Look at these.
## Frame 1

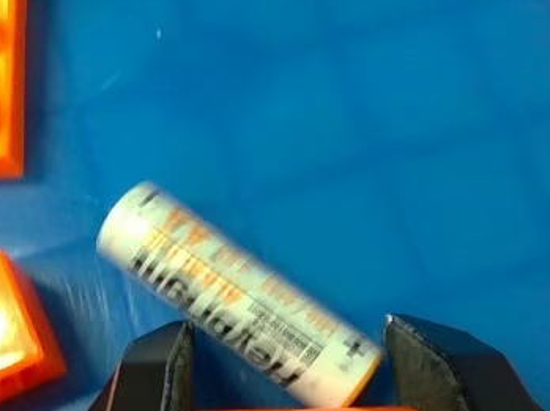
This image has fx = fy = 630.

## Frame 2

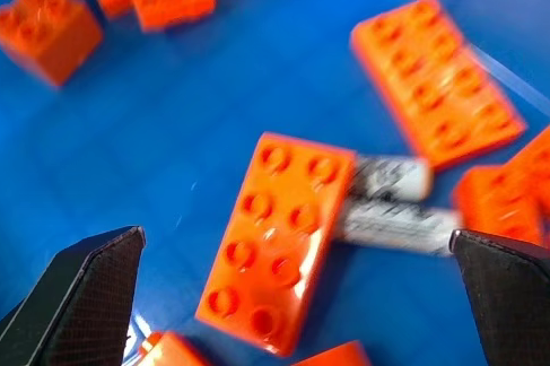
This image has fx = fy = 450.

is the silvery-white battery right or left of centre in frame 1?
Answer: left
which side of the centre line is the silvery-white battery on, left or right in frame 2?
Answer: right
